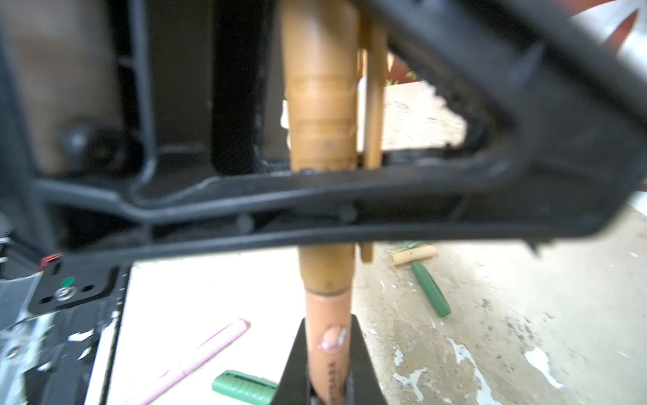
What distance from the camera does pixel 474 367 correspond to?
0.21 m

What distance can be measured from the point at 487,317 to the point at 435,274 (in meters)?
0.06

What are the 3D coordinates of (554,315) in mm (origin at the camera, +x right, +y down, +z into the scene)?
(251, 116, 246)

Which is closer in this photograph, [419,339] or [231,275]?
[419,339]

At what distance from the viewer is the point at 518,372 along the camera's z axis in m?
0.21

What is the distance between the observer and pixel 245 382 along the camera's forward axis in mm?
194

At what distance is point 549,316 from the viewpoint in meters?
0.25

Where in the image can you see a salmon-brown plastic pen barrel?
(327,304)

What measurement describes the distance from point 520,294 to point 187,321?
0.37 m

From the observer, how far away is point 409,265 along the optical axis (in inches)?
10.97

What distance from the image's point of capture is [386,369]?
0.21m

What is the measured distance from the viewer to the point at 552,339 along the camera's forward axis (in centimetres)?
23.1

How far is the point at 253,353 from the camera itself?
0.22m

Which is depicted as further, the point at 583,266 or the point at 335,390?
the point at 583,266

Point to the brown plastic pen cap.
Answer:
(320, 105)

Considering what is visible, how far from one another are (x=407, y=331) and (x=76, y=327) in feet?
1.09

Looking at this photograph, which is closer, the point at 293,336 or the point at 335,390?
the point at 335,390

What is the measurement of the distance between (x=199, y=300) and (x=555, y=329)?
37.7 cm

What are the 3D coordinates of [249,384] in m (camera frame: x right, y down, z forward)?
(-0.063, 0.146, 0.194)
